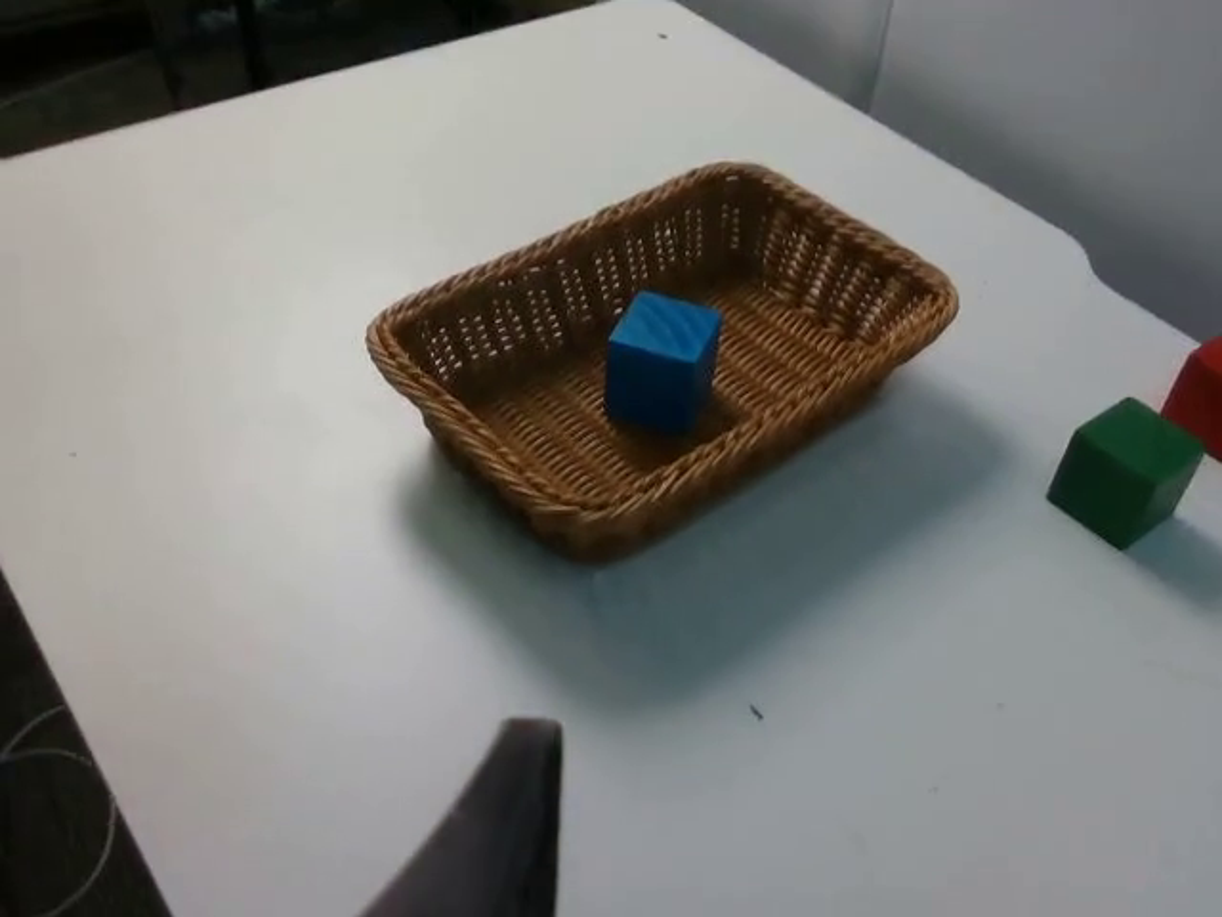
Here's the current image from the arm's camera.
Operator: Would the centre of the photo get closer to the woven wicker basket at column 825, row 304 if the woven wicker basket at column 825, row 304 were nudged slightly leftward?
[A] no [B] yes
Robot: B
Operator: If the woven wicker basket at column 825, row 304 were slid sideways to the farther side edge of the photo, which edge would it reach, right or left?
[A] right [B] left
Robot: B
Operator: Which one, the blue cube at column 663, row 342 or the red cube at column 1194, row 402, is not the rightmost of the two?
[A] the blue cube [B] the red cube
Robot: A
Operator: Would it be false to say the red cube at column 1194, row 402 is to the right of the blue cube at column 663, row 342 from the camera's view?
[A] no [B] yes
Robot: A
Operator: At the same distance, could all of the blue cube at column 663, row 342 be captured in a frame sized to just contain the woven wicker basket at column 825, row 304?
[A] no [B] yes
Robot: B
